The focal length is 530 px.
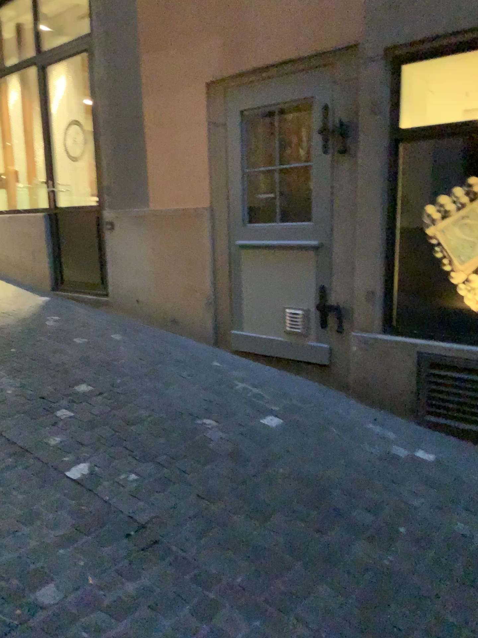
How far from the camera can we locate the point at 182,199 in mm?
4285

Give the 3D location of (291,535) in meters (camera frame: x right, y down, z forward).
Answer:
(0.22, 0.90, 2.12)

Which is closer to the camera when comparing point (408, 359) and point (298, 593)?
point (298, 593)

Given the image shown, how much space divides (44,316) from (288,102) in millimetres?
2873

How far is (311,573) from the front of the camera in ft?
6.35

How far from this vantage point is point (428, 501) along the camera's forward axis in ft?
7.94

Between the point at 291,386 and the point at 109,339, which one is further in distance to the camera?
the point at 109,339

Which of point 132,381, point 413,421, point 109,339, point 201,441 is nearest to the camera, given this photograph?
point 201,441

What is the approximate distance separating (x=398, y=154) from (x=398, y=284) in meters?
0.77

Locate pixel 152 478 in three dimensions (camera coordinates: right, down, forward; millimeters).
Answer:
(-403, 779, 2465)

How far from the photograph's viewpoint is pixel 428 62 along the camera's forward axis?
338cm

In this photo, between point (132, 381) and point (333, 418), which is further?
point (132, 381)

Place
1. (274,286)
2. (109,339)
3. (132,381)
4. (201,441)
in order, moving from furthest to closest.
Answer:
(109,339) → (274,286) → (132,381) → (201,441)

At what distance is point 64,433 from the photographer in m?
2.82

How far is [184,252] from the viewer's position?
4316 millimetres

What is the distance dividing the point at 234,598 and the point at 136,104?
3.94m

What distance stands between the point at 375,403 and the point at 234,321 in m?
1.29

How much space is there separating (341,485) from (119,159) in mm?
3489

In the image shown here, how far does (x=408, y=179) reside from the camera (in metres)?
3.15

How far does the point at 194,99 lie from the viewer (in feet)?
13.2

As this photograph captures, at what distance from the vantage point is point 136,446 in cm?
275

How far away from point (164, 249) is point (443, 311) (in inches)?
91.9

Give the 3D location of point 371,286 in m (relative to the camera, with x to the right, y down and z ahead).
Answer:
(0.84, -0.16, 3.34)
